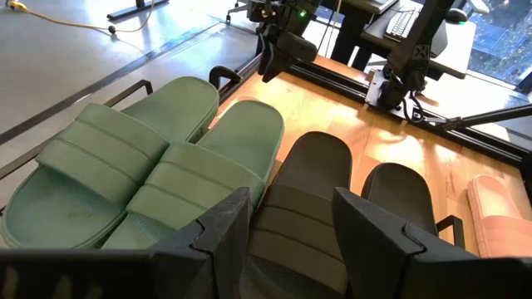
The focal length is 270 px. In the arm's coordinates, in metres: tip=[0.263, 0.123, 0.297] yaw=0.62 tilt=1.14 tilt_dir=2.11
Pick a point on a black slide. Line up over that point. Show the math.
Black slide: at (294, 268)
Spot straight below the gripper: (255, 288)
Offset right in the picture ≈ 0.027 m
Offset up in the picture ≈ 0.013 m
Picture right, in the arm's axes = (cos(yaw), sin(yaw)) = (cos(0.62), sin(0.62)) = (0.814, 0.581)
Picture up, in the arm's axes = (-sin(yaw), cos(yaw)) = (-0.581, 0.814)
Move = offset right * picture right + offset up * picture up = 0.027 * (0.814, 0.581) + 0.013 * (-0.581, 0.814) = (0.014, 0.026) m
New position = tip + move = (0.263, 0.123) + (0.014, 0.026) = (0.277, 0.149) m
Distance to move = sqrt(0.014^2 + 0.026^2) = 0.030 m
Lined up before moving (within 0.02 m)? 0.030 >= 0.02, so no
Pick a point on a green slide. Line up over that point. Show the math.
Green slide: at (98, 160)
Spot straight below the gripper: (255, 288)
Offset right in the picture ≈ -0.127 m
Offset up in the picture ≈ 0.073 m
Picture right, in the arm's axes = (cos(yaw), sin(yaw)) = (cos(0.62), sin(0.62)) = (0.814, 0.581)
Picture up, in the arm's axes = (-sin(yaw), cos(yaw)) = (-0.581, 0.814)
Move = offset right * picture right + offset up * picture up = -0.127 * (0.814, 0.581) + 0.073 * (-0.581, 0.814) = (-0.146, -0.014) m
New position = tip + move = (0.263, 0.123) + (-0.146, -0.014) = (0.117, 0.109) m
Distance to move = sqrt((-0.146)^2 + (-0.014)^2) = 0.147 m
Lined up before moving (within 0.02 m)? 0.147 >= 0.02, so no
